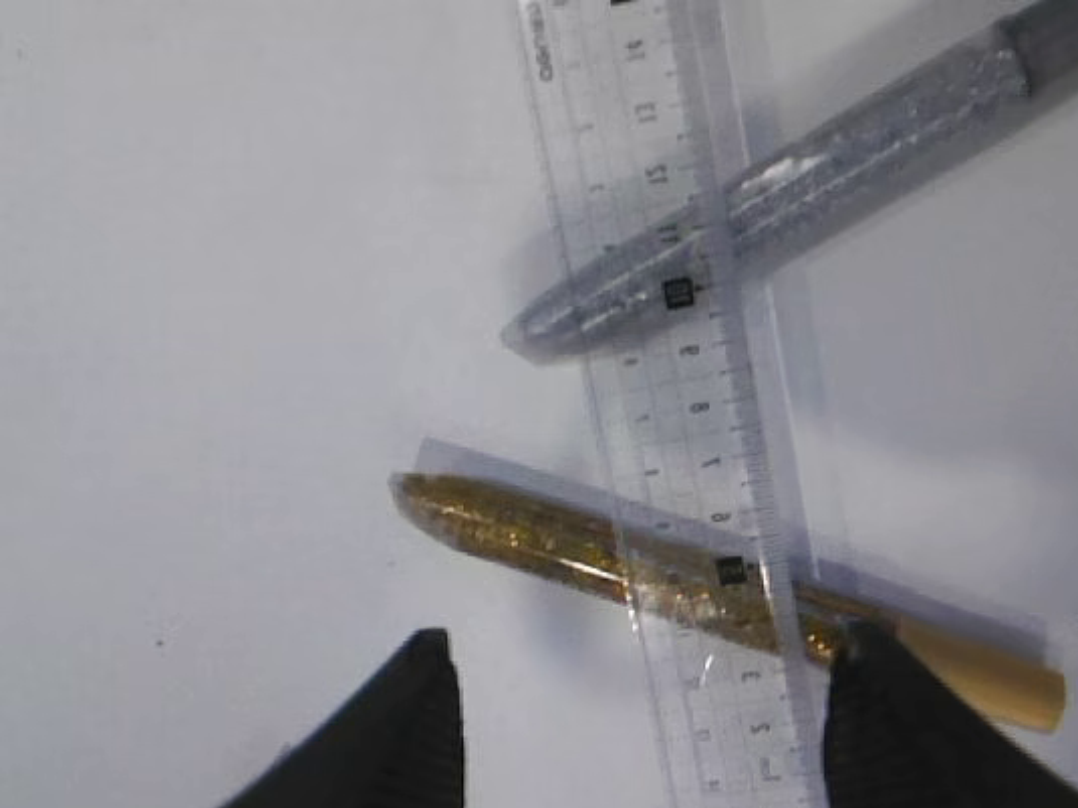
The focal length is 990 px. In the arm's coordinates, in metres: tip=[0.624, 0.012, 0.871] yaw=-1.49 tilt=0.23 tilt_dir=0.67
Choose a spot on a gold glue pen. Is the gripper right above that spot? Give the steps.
Gold glue pen: at (547, 541)
Spot straight below the gripper: (681, 496)
Gap right in the picture ≈ -0.026 m
Gap up in the picture ≈ -0.007 m
Picture right, in the arm's axes = (cos(yaw), sin(yaw)) = (cos(-1.49), sin(-1.49)) = (0.081, -0.997)
Picture up, in the arm's axes = (-sin(yaw), cos(yaw)) = (0.997, 0.081)
Move = gap right × picture right + gap up × picture up = -0.026 × (0.081, -0.997) + (-0.007) × (0.997, 0.081) = (-0.009, 0.025) m
New position = tip + move = (0.624, 0.012) + (-0.009, 0.025) = (0.615, 0.037) m
Distance to move = √((-0.009)² + 0.025²) = 0.027 m
Lined up (within 0.02 m)? 0.027 ≥ 0.02, so no
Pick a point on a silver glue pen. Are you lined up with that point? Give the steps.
Silver glue pen: at (847, 170)
Spot straight below the gripper: (681, 496)
Gap right in the picture ≈ 0.028 m
Gap up in the picture ≈ 0.060 m
Picture right, in the arm's axes = (cos(yaw), sin(yaw)) = (cos(-1.49), sin(-1.49)) = (0.081, -0.997)
Picture up, in the arm's axes = (-sin(yaw), cos(yaw)) = (0.997, 0.081)
Move = gap right × picture right + gap up × picture up = 0.028 × (0.081, -0.997) + 0.060 × (0.997, 0.081) = (0.062, -0.023) m
New position = tip + move = (0.624, 0.012) + (0.062, -0.023) = (0.686, -0.011) m
Distance to move = √(0.062² + (-0.023)²) = 0.066 m
Lined up (within 0.02 m)? 0.066 ≥ 0.02, so no
